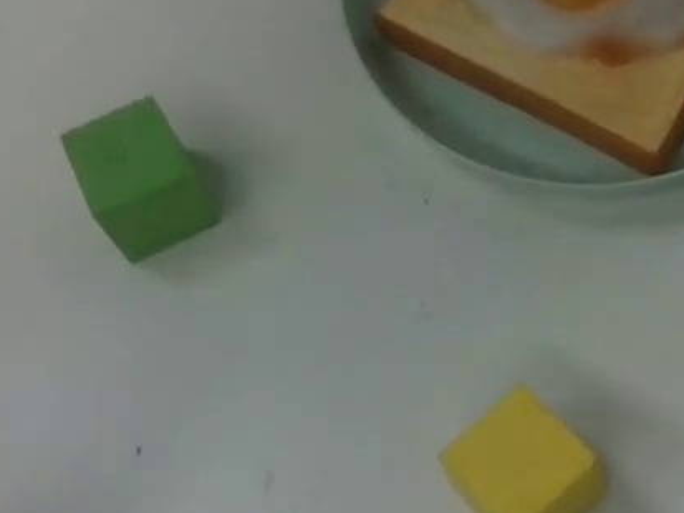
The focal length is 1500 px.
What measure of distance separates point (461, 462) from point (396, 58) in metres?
0.168

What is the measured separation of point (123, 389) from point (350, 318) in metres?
0.080

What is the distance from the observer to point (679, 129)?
50.1cm

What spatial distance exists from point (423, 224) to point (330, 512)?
0.106 meters

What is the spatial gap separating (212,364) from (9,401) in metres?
0.071

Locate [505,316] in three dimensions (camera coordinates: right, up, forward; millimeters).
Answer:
(54, -20, 497)

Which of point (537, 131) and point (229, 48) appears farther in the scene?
point (229, 48)

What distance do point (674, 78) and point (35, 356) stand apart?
0.237 metres

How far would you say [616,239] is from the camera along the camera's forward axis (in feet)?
1.643

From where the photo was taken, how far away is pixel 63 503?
0.505m

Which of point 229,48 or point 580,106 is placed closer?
point 580,106

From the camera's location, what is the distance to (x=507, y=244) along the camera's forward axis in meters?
0.509

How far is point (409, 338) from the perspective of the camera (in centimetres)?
50.2

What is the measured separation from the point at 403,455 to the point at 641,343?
0.086m

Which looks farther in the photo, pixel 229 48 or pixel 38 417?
pixel 229 48

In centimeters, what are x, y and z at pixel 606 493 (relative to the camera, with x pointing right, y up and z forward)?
(8.2, -7.4, 46.0)

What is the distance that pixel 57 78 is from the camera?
583 millimetres

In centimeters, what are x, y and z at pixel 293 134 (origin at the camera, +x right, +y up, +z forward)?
(-1.7, 4.3, 54.8)

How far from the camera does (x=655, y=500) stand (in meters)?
0.457

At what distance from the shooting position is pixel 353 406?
49.6 centimetres

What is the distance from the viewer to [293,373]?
1.661ft
